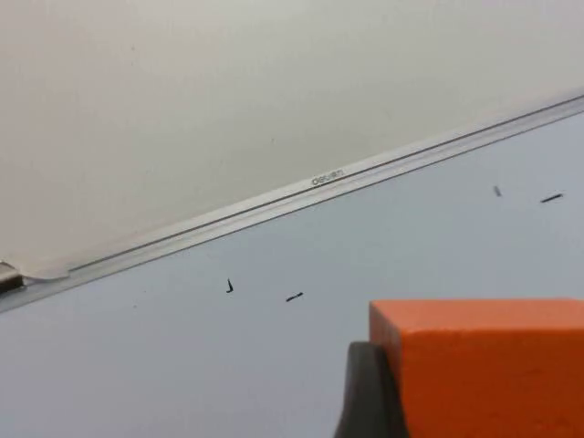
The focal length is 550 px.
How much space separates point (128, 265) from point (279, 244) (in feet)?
0.323

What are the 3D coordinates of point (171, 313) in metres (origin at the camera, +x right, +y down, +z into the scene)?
(-0.077, 0.050, 0.357)

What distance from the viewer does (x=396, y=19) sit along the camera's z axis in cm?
39.9

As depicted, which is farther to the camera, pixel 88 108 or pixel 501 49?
pixel 501 49

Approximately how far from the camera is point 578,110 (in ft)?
1.312

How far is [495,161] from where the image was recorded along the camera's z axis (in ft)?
1.277

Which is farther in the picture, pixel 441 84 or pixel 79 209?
pixel 441 84

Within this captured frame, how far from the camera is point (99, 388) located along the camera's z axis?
0.348 meters

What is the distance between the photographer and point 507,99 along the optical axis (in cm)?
40.1

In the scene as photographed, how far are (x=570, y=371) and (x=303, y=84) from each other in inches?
12.83

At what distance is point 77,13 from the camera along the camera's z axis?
0.376 meters

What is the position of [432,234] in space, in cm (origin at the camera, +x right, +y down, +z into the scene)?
(9.6, -0.1, 37.9)

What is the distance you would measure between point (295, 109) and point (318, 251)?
100mm

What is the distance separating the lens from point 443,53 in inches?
15.75

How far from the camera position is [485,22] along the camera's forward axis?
0.406 meters

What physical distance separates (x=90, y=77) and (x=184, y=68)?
6.2 cm

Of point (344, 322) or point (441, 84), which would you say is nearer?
point (344, 322)

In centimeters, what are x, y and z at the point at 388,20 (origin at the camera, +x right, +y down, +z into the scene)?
(6.9, -15.3, 39.8)

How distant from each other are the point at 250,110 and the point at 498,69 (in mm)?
181

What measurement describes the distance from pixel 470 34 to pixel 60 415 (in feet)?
1.235

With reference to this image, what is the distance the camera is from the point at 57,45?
14.67 inches
